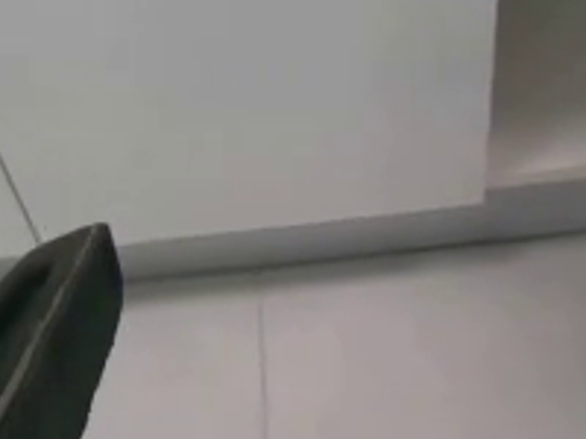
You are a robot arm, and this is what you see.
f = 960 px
Comparing the spot at pixel (341, 95) and the spot at pixel (399, 343), the more distant object is the spot at pixel (399, 343).
The estimated depth of the spot at pixel (294, 197) from the camera is 83.1 centimeters.
Between the spot at pixel (399, 343) and the spot at pixel (341, 95), the distance is 25.8 centimeters.
The camera is separated from the spot at pixel (171, 402) by 86.8 centimeters.
From the viewpoint of this photo, the spot at pixel (528, 346) is 87.3 centimeters away.
The spot at pixel (288, 273) has a depth from the camera of 95.5 centimeters.
